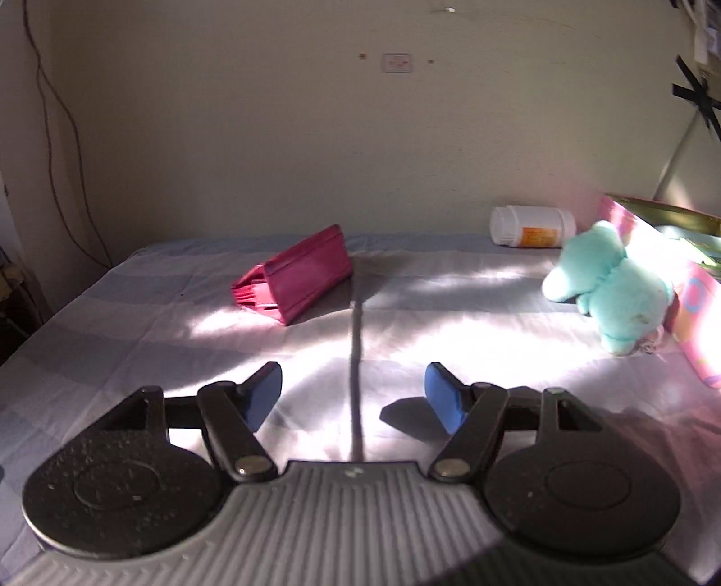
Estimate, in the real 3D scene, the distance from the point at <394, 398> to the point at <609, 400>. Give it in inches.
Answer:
5.7 in
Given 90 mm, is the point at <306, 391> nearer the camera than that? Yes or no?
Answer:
no
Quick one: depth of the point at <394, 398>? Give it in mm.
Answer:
193 mm
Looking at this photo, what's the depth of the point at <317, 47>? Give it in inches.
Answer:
12.3 in
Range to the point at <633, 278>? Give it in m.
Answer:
0.184 m
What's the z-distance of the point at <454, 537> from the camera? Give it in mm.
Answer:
42 mm
